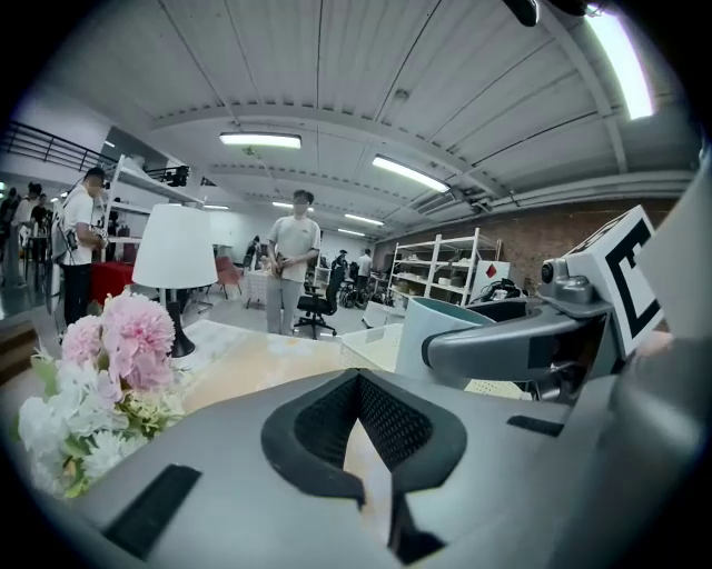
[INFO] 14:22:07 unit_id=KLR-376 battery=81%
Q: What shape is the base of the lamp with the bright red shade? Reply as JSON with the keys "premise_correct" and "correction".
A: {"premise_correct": false, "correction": "The lamp's shade is white, not red."}
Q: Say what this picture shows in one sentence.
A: A fisheye view over a gripper shows a table with flowers, a lamp and containers in a large workshop-like room where several people are standing.
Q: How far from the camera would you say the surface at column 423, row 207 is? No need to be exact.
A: It's about 11 feet away.
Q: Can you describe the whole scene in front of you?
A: Your gripper is over a table that holds pink and white flowers, a table lamp and some light-coloured containers, with another grey gripper carrying a black-and-white marker on the right. Beyond the table, a person in a light T-shirt stands facing you, and other people, shelves and an office chair are spread around the room. Long bright lights hang from the pale ceiling.
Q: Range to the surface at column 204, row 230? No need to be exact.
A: It's roughly 1 foot from the lens.
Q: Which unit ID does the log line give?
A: The unit ID in the log line is KLR-376.
